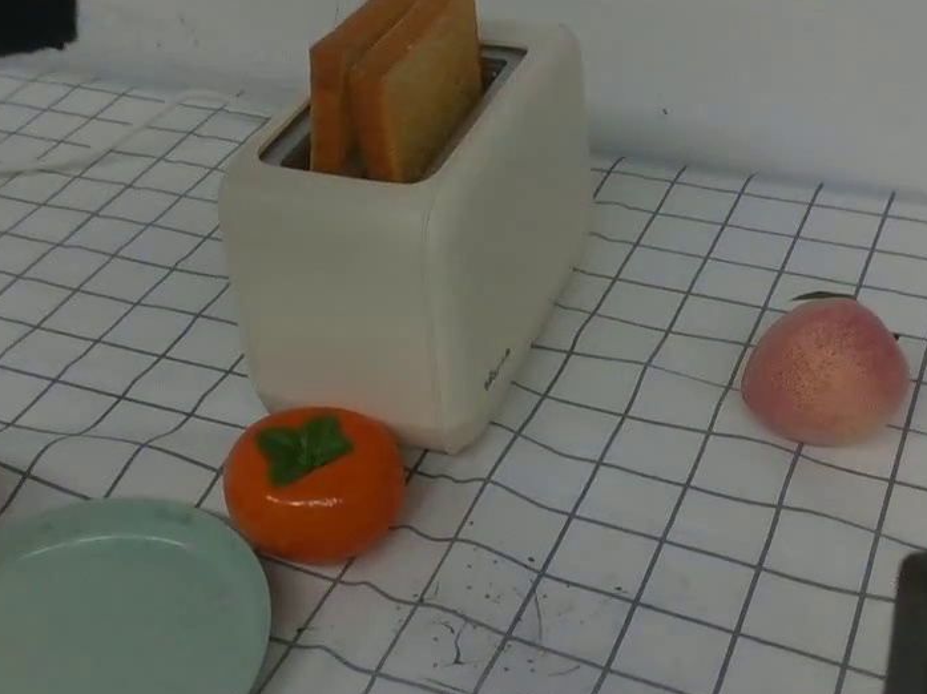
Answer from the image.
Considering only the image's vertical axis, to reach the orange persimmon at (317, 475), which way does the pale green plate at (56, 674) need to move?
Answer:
up
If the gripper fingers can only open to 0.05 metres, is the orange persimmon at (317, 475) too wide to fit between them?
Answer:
Yes.
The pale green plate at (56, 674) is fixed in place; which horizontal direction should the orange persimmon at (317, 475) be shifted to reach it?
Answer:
left
